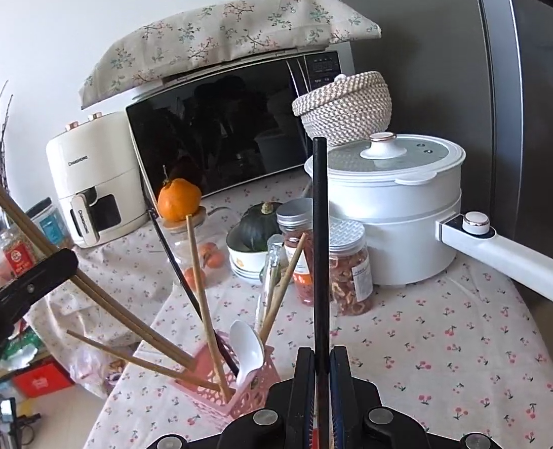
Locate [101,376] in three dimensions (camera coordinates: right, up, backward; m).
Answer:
(-0.452, -0.345, -0.618)

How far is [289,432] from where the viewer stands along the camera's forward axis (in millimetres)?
67

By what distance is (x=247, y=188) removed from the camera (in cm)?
70.3

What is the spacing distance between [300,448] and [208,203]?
0.660 metres

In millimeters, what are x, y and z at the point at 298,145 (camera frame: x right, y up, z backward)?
(42, 171, -658)

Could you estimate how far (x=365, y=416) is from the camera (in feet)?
0.229

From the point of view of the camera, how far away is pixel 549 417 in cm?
17.0

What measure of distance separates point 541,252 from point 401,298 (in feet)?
1.429

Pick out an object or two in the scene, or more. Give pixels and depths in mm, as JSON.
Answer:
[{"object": "long handle", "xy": [519, 265], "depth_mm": 259}, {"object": "white pot", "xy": [397, 209], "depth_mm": 357}, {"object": "black chopstick", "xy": [320, 234], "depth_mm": 106}, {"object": "pink basket", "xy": [245, 401], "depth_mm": 232}, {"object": "white spoon", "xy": [245, 343], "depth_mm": 232}]

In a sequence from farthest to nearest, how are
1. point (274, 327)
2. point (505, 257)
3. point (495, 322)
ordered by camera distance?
point (274, 327), point (495, 322), point (505, 257)

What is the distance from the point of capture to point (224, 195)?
705mm

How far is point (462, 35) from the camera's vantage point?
0.436 metres

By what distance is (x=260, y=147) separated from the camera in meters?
0.645

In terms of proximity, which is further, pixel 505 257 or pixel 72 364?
pixel 72 364

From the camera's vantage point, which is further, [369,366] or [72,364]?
[72,364]

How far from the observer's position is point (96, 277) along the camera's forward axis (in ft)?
2.191

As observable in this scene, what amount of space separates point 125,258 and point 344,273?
0.543 meters

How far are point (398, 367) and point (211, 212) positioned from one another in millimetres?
418
